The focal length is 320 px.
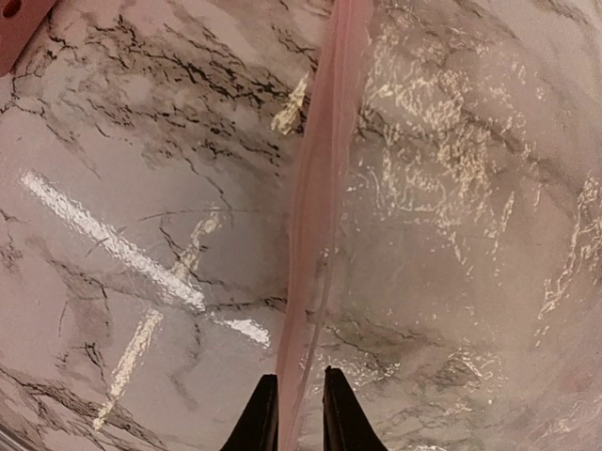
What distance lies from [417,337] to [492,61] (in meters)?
0.128

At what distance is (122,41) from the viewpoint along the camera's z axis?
0.317 feet

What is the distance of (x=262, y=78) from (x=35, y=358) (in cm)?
17.1

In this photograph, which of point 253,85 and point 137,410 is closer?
point 253,85

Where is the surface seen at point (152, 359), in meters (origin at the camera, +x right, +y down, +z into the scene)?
(-0.061, 0.060, 0.124)

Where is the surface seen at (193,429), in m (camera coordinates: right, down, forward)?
(-0.050, 0.104, 0.135)

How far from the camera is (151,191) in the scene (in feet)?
0.360

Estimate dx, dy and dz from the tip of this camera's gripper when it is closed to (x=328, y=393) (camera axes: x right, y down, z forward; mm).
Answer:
(9, -3, -9)

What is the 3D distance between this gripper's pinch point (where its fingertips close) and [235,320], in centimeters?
4.1

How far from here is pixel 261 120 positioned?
4.28 inches

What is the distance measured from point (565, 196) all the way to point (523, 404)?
0.474 feet

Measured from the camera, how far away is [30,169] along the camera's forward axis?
0.334 ft

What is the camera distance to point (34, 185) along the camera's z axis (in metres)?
0.103

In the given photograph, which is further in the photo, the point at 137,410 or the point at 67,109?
the point at 137,410

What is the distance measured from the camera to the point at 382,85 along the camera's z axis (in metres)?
0.110

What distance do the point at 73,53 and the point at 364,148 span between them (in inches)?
4.73

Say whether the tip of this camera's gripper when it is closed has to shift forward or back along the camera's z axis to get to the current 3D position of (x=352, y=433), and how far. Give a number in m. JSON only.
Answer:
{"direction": "back", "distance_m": 0.031}

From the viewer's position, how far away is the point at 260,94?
107 millimetres

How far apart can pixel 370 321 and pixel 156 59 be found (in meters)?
0.133

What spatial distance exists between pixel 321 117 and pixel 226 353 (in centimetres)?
10.1

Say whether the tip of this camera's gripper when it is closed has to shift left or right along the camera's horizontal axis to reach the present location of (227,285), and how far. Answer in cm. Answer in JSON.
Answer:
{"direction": "left", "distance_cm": 2.6}

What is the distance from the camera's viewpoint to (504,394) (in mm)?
154

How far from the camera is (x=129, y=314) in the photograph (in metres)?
0.119

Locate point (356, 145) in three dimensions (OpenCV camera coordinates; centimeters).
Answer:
(2.3, -2.8, 11.4)
